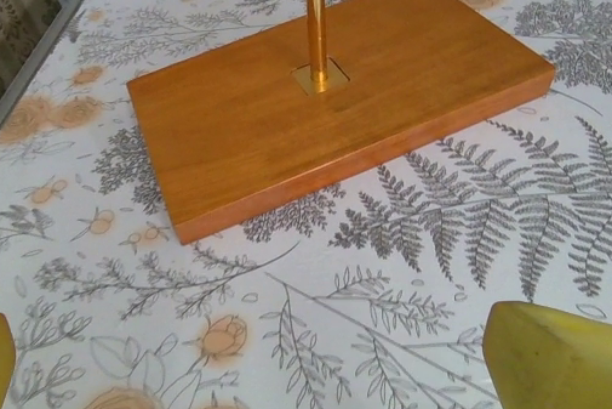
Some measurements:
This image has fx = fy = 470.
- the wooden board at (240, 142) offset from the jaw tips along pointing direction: 6.2 in.
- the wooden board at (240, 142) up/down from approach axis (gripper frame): Down by 1.1 in.
